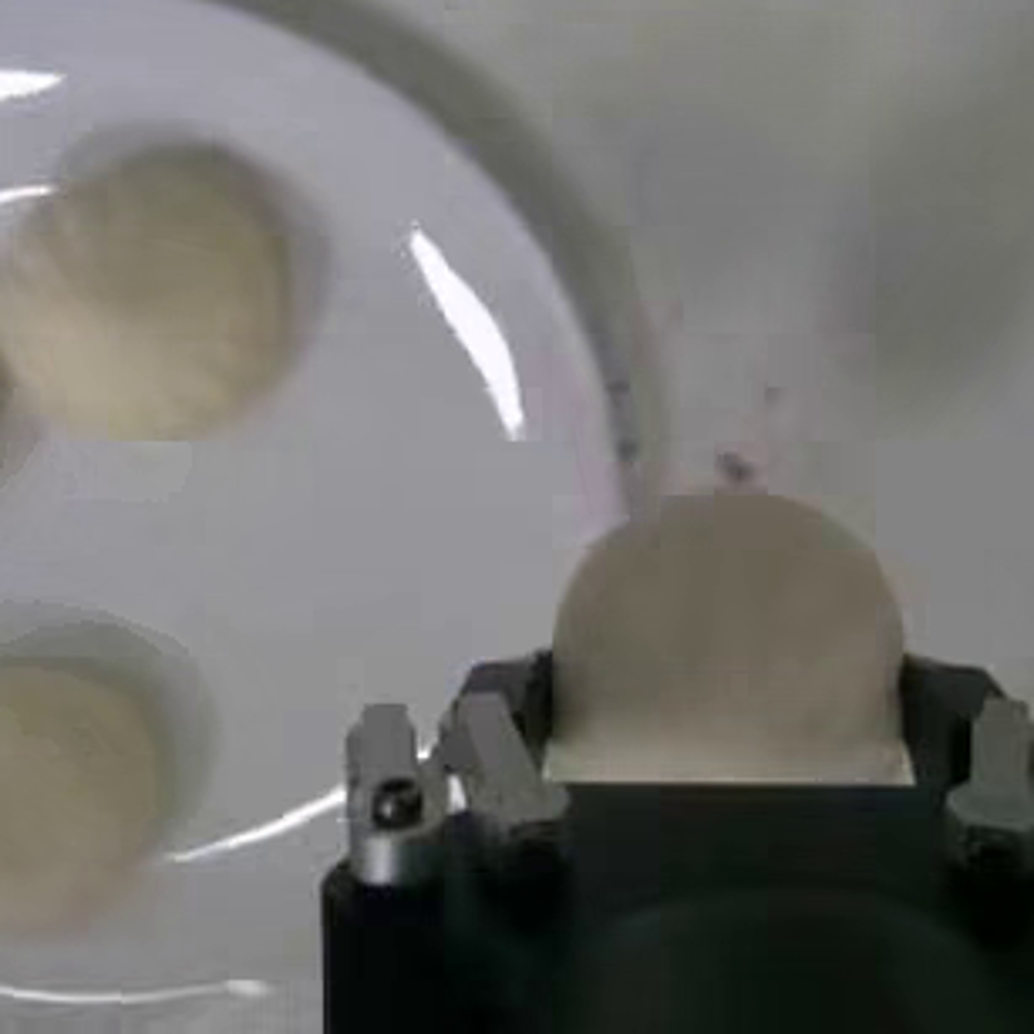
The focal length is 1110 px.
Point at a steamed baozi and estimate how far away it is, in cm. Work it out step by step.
Position in the image: (139, 284)
Endpoints: (124, 155), (165, 439)
Apparent size = sqrt((165 - 124)^2 + (439 - 155)^2) = 287 px
Actual size: about 8.4 cm
Distance from the camera = focal length * actual size / apparent size = 1110 * 8.4 / 287 = 32.5 cm
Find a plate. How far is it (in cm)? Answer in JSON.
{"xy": [496, 338], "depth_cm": 35.8}
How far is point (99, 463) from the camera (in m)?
0.34
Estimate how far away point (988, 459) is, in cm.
42.3
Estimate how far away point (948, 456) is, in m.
0.42
